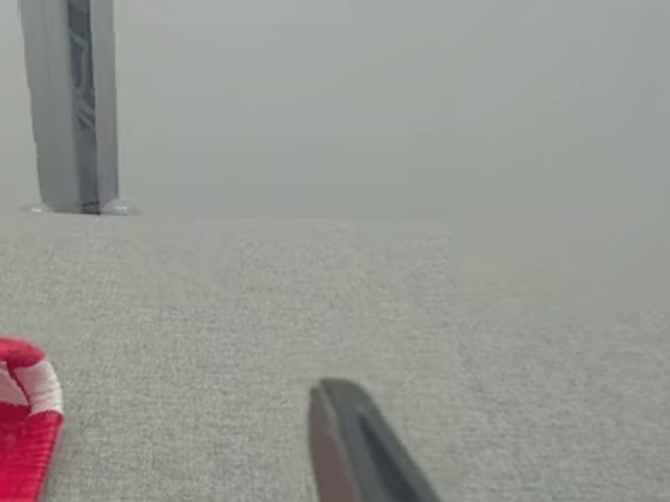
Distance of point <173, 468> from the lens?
24.9 cm
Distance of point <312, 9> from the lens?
66.1 cm
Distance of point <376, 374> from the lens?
31.0 cm
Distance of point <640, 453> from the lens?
29.2 cm
